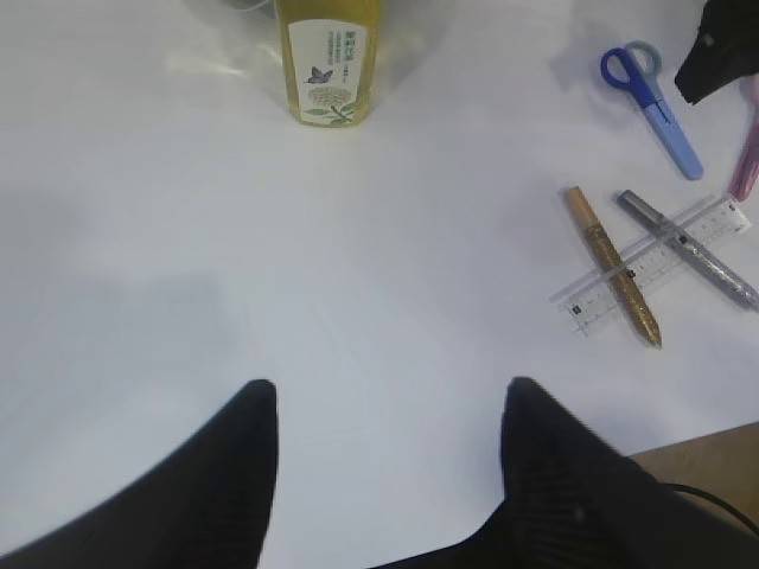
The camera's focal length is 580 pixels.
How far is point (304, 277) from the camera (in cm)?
40.7
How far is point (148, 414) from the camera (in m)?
0.376
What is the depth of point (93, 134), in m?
0.417
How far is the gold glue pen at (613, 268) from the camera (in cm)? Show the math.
True size ≈ 12.9 cm
Endpoints: (569, 190), (658, 348)
Size in pixels = sqrt((658 - 569)^2 + (348 - 190)^2) = 181 px
Distance from the camera = focal length * true size / size in pixels = 580 * 12.9 / 181 = 41.3 cm
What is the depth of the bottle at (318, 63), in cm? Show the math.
True size ≈ 5.5 cm
Endpoints: (284, 63), (374, 63)
Size in pixels = 374 - 284 = 90 px
Distance from the camera = focal length * true size / size in pixels = 580 * 5.5 / 90 = 35.4 cm
